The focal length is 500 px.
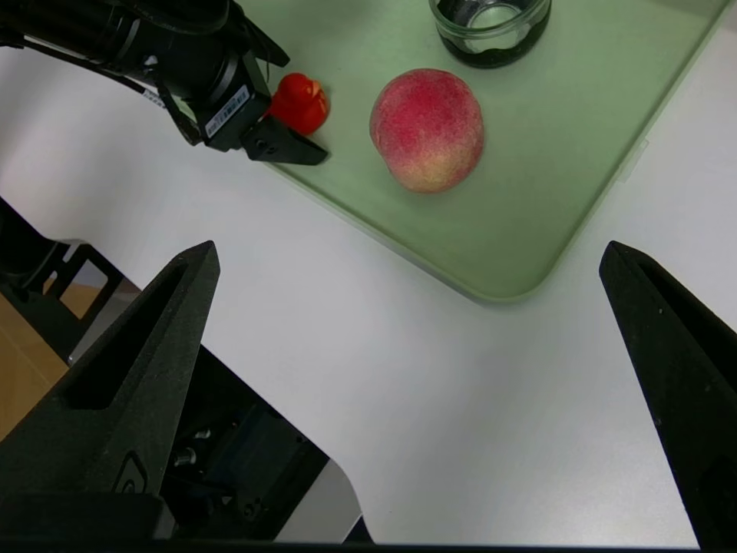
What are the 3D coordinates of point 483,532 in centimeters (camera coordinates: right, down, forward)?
(6.8, 15.2, 29.3)

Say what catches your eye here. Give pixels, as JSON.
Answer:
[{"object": "glass jar", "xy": [489, 28]}]

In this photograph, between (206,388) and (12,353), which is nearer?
(206,388)

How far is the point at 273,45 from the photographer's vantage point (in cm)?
38.5

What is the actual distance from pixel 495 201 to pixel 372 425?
170 millimetres

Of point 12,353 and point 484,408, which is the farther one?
point 12,353

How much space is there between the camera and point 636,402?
0.284 m

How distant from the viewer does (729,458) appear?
7.0 cm

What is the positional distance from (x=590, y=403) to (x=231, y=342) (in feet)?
0.820

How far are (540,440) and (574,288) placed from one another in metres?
0.094

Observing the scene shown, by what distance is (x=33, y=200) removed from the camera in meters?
0.480

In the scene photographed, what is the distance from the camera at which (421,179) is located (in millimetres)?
310

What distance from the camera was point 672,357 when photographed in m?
0.086

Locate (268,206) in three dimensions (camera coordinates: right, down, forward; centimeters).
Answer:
(-7.9, -5.5, 39.1)

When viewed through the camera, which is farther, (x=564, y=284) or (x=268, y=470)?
(x=268, y=470)

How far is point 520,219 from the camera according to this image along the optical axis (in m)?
0.327

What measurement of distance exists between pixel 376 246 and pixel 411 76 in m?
0.116

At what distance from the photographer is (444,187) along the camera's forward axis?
32.4 cm
